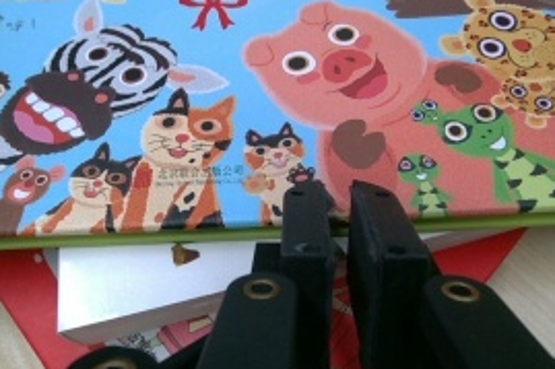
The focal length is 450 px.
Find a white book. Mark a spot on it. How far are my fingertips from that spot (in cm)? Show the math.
Where the fingertips would meet: pixel (325, 209), depth ~ 11.2 cm
White book: pixel (133, 287), depth ~ 9.7 cm
Ahead = object depth - fingertip depth = 9.7 - 11.2 = -1.5 cm
Right of the fingertips ~ -4.3 cm
Down from the fingertips ~ 1.6 cm
Distance = sqrt(ahead**2 + right**2 + down**2) = sqrt((-1.5)**2 + (-4.3)**2 + 1.6**2) = 4.8 cm
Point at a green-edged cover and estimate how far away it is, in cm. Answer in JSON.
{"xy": [267, 91], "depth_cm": 11.3}
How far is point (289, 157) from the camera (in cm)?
10.1
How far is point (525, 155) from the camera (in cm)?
10.0
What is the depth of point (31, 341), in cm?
12.1
